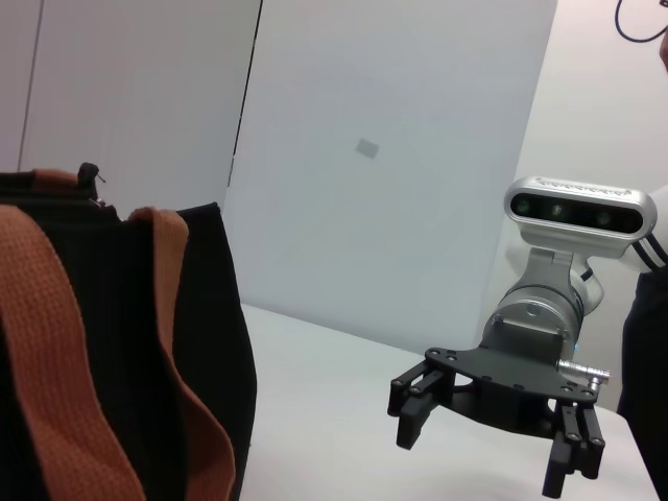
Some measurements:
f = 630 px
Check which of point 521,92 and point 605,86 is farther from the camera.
Between point 521,92 and point 605,86, the one lying at greater depth is point 605,86.
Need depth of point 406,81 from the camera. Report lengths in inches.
Point 406,81 sits 35.7 inches from the camera.
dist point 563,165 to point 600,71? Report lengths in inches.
The segment joining point 563,165 and point 600,71 has a length of 11.6 inches.
